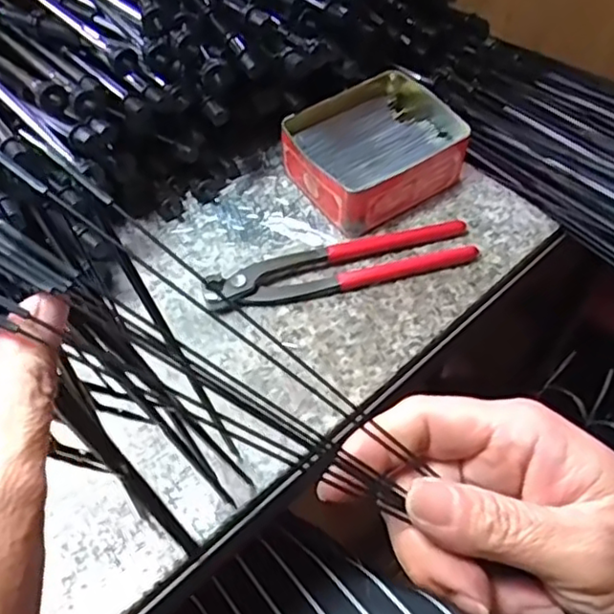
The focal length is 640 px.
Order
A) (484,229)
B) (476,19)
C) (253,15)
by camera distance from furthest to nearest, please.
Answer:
(476,19) > (484,229) > (253,15)

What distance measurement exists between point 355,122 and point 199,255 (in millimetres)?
169

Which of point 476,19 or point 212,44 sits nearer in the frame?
point 212,44

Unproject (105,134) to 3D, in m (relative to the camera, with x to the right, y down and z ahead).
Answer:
(-0.131, -0.113, 0.419)

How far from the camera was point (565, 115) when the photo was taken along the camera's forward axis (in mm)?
547

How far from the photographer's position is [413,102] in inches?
20.65

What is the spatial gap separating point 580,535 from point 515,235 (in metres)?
0.333

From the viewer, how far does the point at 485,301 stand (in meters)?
0.462

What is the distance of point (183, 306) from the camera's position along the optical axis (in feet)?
1.483

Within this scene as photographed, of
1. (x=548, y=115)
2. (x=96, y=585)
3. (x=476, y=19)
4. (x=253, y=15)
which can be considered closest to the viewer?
(x=96, y=585)

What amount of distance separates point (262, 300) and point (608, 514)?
294mm

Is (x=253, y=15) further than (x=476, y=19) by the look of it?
No

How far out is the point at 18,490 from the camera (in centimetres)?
14.8

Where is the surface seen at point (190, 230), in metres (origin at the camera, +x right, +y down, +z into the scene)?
(-0.089, -0.058, 0.493)

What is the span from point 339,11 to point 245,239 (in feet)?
0.574

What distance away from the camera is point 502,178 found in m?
0.521

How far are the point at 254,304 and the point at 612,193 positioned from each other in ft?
0.915

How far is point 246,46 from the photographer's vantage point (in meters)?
0.450

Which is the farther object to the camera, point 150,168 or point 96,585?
point 150,168

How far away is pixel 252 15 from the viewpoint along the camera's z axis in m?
0.434

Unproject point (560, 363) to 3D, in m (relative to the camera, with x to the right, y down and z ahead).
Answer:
(0.419, 0.094, 1.059)

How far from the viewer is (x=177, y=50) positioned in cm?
42.8

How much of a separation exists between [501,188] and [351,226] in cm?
13.2
